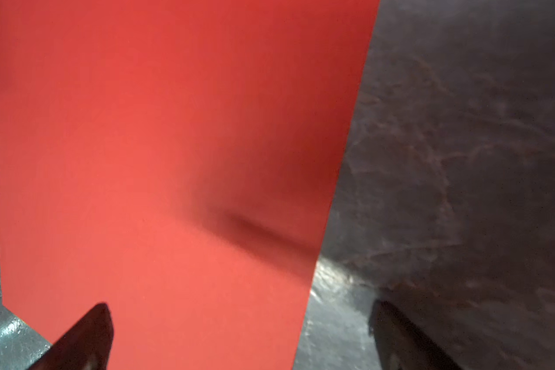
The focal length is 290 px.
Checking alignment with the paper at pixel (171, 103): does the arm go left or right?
left

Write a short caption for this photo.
Red sheet on a dark marbled surface

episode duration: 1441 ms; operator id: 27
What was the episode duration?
The episode duration was 1441 ms.

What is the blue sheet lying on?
The sheet is red, on a dark marbled surface.

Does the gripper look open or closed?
Open

